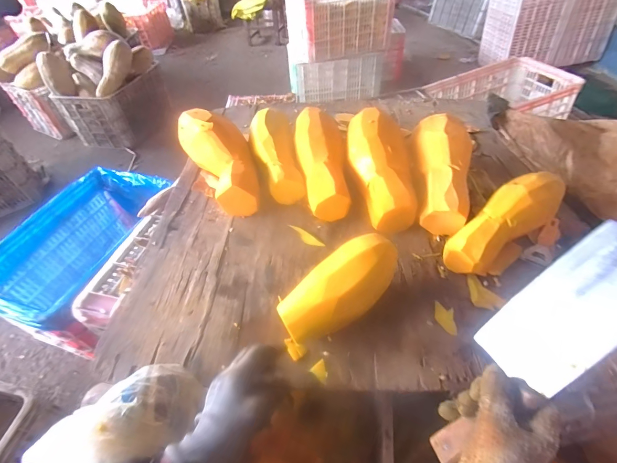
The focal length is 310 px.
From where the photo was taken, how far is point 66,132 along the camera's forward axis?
2000 mm

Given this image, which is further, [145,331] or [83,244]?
[83,244]

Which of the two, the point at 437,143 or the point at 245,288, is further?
the point at 437,143

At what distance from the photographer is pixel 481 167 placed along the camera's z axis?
2.912 feet

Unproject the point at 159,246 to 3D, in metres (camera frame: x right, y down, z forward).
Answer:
(-0.354, 0.037, 0.747)

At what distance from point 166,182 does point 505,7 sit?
216.5 cm

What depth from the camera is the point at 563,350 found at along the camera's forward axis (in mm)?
308

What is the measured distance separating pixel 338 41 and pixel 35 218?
60.52 inches

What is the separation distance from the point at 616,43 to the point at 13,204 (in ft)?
10.561

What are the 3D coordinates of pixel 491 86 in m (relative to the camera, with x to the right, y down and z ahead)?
(0.866, -0.682, 1.481)

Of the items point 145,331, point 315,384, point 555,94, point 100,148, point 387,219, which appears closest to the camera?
point 315,384

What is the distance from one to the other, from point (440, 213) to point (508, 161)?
1.282 ft

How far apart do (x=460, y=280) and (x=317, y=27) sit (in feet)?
4.906

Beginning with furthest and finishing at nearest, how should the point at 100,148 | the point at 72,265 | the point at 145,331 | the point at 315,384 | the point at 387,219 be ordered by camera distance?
the point at 100,148 > the point at 72,265 > the point at 387,219 > the point at 145,331 > the point at 315,384

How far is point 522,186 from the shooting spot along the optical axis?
645mm

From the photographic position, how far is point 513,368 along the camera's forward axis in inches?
13.01

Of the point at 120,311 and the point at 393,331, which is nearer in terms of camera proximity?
the point at 393,331

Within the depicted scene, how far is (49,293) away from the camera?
1.008 metres

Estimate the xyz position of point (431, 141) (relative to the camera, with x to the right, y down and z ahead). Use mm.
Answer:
(288, -211, 737)

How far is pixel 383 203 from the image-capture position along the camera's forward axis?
2.238ft

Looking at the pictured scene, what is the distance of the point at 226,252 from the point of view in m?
0.723

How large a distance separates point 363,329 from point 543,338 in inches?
11.59

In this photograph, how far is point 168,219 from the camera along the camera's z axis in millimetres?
812
